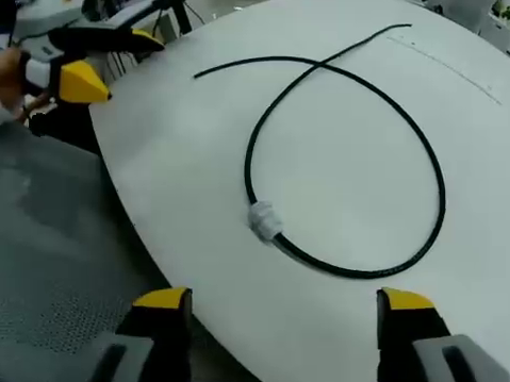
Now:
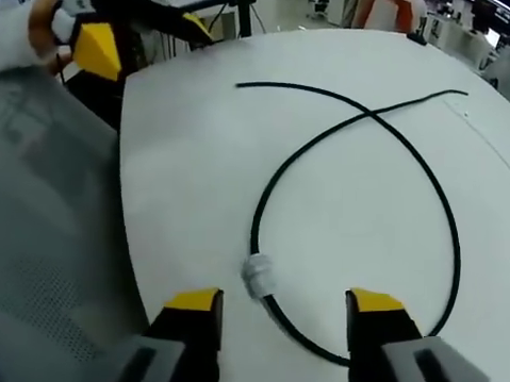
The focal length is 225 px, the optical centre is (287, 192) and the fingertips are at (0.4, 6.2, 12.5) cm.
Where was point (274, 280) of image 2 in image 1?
[278, 219]
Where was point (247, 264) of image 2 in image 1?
[251, 214]
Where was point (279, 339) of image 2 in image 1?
[297, 269]
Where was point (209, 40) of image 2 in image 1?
[159, 46]
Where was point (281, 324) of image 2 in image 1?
[296, 255]
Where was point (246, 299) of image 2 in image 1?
[258, 244]
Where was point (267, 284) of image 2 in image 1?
[274, 224]
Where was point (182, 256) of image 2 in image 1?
[193, 229]
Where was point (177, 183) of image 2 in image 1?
[168, 174]
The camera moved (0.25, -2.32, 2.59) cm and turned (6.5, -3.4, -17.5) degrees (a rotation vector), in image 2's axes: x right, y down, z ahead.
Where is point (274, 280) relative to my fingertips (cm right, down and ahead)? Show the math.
In image 1: (278, 219)
Lens distortion: too large to triangulate
Estimated depth ≈ 15.6 cm
Right of the camera ≈ -0.9 cm
Down from the camera ≈ 6.5 cm
From the fingertips = (right, down, depth) − fingertips = (-0.9, 6.5, 15.6) − (0.4, 6.2, 12.5) = (-1.3, 0.3, 3.1) cm
Between the fingers? no
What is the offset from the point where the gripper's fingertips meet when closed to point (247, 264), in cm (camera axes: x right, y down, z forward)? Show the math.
In image 1: (251, 214)
Lens distortion: too large to triangulate
Estimated depth ≈ 16.1 cm
Right of the camera ≈ -3.0 cm
Down from the camera ≈ 5.4 cm
From the fingertips = (right, down, depth) − fingertips = (-3.0, 5.4, 16.1) − (0.4, 6.2, 12.5) = (-3.4, -0.8, 3.6) cm
Between the fingers? no
